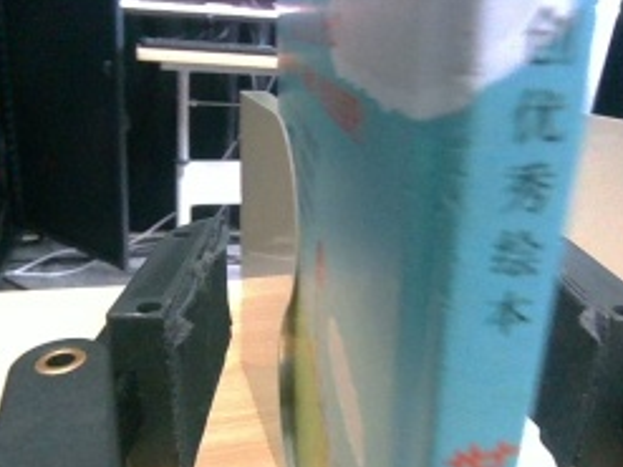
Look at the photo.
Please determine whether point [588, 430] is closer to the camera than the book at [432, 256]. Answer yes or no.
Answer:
No
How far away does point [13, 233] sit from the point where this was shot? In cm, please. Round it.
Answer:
180
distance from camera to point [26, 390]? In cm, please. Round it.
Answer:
6
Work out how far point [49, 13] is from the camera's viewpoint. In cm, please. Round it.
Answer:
152
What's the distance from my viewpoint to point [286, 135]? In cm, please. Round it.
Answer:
22
